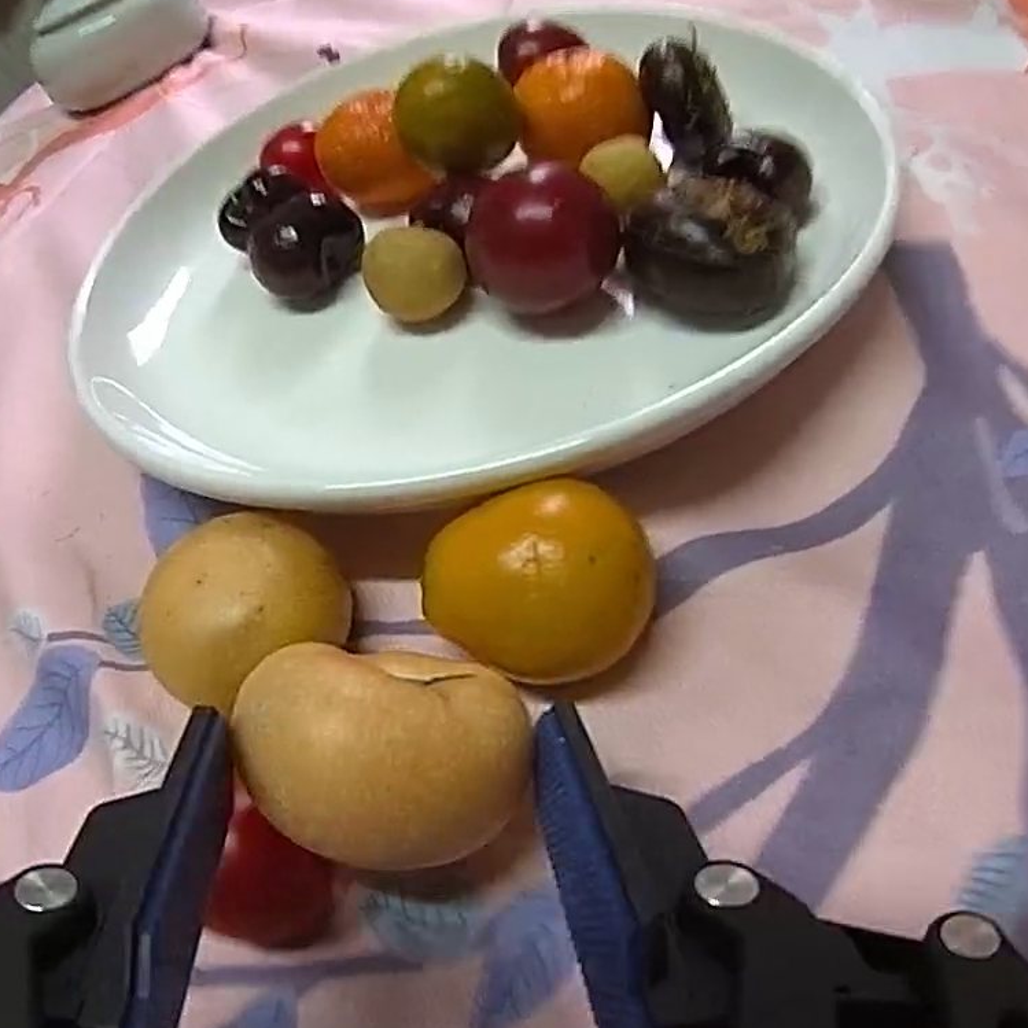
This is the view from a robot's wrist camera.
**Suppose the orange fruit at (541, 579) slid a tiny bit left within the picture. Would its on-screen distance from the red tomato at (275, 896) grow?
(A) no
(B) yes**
(A)

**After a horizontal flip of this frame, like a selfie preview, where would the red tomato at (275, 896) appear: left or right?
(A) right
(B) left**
(A)

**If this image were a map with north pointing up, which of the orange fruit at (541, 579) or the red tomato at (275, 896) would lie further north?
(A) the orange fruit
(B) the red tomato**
(A)

